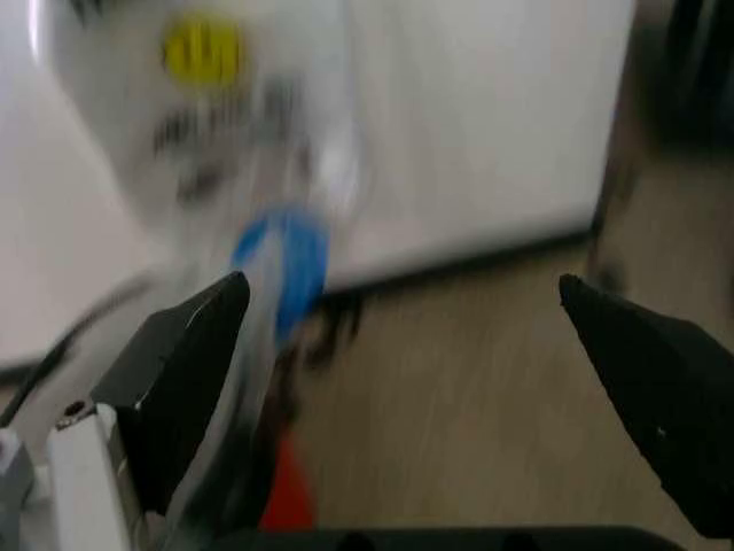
> The spot at pixel (693,26) is how far from the camera? No need to be exact.
about 0.77 m
> How far is the spot at pixel (710,110) from the spot at pixel (156,93)? No need to be exact.
about 0.90 m
> how far is the spot at pixel (452,374) from the spot at pixel (490,91) in real life
No need to be exact.
about 0.30 m
